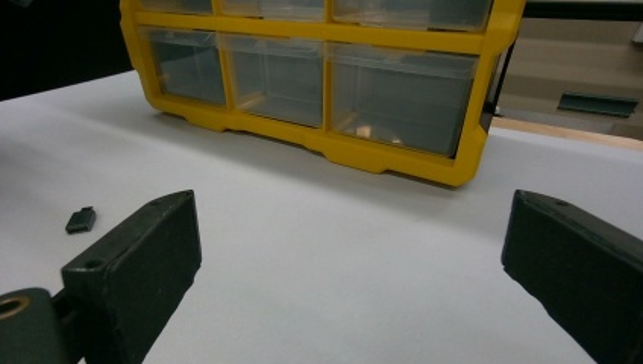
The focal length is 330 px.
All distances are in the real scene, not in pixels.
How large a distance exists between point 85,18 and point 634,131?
191.0 cm

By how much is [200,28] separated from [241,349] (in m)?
0.299

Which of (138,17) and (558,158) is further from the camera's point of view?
(138,17)

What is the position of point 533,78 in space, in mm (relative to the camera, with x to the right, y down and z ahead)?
(783, -382, 1208)

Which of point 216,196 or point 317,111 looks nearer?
point 216,196

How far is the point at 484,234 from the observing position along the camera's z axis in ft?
0.745

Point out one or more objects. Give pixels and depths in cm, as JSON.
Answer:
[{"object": "organizer", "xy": [319, 69], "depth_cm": 29.2}]

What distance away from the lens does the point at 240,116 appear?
1.159ft

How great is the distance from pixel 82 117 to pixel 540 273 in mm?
503

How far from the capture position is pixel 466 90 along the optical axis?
23.7cm

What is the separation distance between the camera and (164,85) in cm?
40.7

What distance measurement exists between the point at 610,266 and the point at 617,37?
1402mm

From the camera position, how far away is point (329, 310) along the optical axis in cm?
17.6

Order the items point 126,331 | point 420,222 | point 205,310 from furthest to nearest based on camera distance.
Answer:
point 420,222, point 205,310, point 126,331

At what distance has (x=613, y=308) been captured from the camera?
6.5 cm

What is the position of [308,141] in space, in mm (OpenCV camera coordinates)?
(-12, -38, 319)

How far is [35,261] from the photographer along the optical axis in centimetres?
20.7

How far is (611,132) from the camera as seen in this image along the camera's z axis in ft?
3.833
